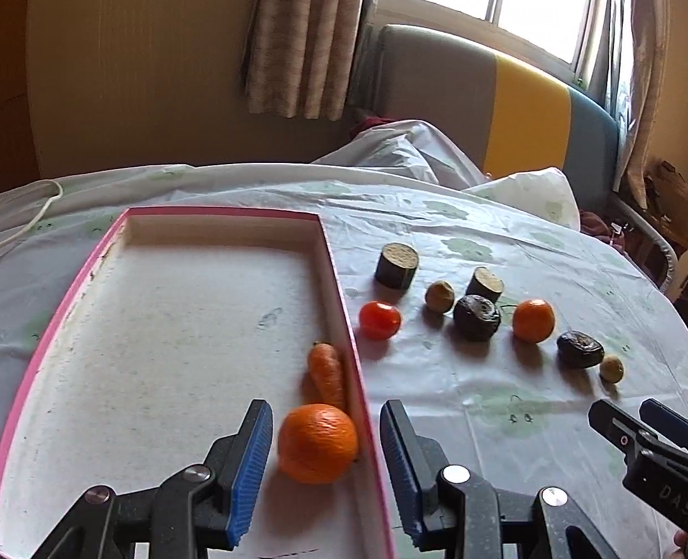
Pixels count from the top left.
Please estimate how far the surface at (386, 385) lies from the surface at (259, 337). No need to be exact.
Answer:
89 millimeters
Please estimate how far the surface at (265, 506) lies from the surface at (430, 104). No need to be exact.
Answer:
1102 millimeters
Please estimate how far the surface at (54, 164) lies from the surface at (398, 151). No need to be exact.
Answer:
1497 millimeters
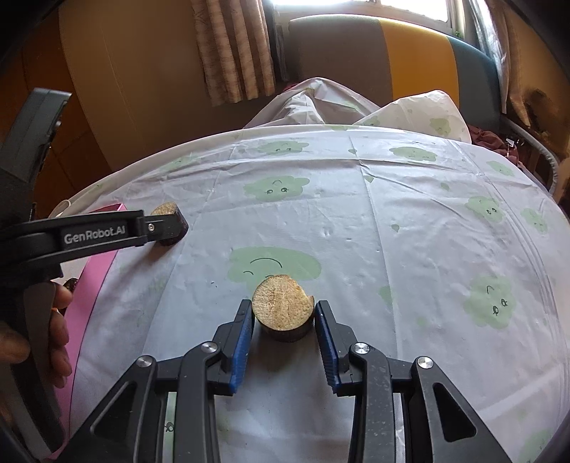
Please estimate how far the surface at (430, 328) lies from the surface at (428, 288). No need to be exact.
Answer:
29 millimeters
Please estimate how far the surface at (241, 131) lies from the surface at (215, 184). No need to be exact.
Answer:
149 millimeters
Please estimate how far the surface at (250, 214) lies from the surface at (247, 336). No need to be exact.
Answer:
126 millimeters
